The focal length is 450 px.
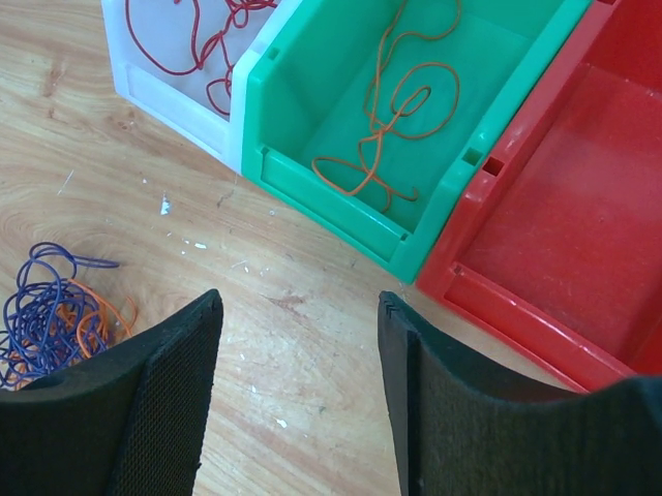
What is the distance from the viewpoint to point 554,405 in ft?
0.139

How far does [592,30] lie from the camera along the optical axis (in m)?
0.189

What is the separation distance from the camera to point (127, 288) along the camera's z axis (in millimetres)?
304

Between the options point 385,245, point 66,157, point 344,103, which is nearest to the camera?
point 385,245

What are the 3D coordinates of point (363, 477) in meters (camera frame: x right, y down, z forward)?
(0.018, 0.127, 0.246)

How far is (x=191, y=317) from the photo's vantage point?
11.4 cm

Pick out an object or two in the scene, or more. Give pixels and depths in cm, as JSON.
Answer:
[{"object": "white bin", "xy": [174, 103], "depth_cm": 27.5}]

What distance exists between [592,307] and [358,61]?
200mm

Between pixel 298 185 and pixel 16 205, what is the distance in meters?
0.251

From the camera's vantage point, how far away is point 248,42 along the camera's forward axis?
0.315m

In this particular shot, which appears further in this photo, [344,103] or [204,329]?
[344,103]

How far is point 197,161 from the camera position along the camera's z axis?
0.313 metres

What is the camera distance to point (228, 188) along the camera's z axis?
0.303 metres

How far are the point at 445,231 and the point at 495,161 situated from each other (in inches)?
1.45

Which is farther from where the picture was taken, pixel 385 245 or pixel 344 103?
pixel 344 103

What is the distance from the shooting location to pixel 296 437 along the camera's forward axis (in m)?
0.259

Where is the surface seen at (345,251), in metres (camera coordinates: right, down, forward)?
(0.009, 0.002, 0.275)

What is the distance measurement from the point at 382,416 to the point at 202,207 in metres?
0.178
